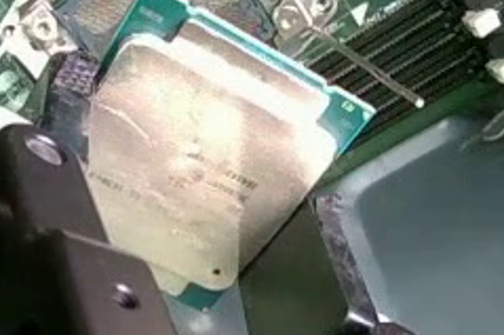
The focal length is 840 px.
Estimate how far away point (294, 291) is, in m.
0.147
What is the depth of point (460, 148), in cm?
30.1
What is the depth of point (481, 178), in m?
0.281
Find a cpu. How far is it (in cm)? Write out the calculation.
Position in the image: (211, 163)
Opposite edges: (93, 95), (291, 211)
Size in the image = √((291 − 93)² + (211 − 95)²) = 229 px
Physical size ≈ 4.2 cm
Distance from the camera = focal length × physical size / size in the image = 840 × 4.2 / 229 = 15.4 cm
